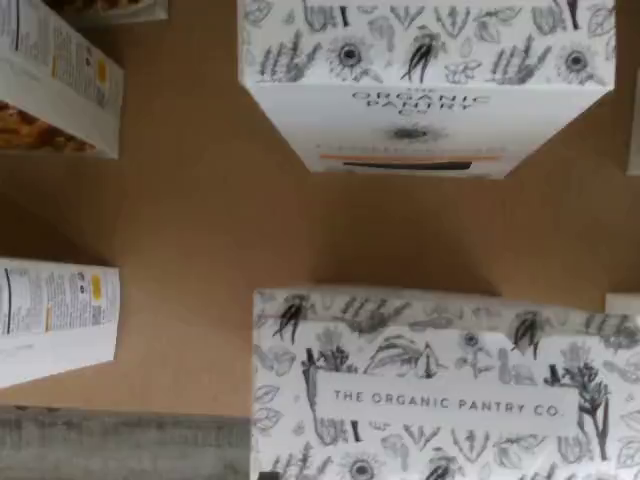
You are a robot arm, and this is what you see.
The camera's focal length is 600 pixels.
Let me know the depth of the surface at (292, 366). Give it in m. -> Approximately 0.188 meters.
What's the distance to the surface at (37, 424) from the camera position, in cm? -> Approximately 45.7 centimeters.
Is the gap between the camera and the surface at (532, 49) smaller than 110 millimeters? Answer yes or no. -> No.
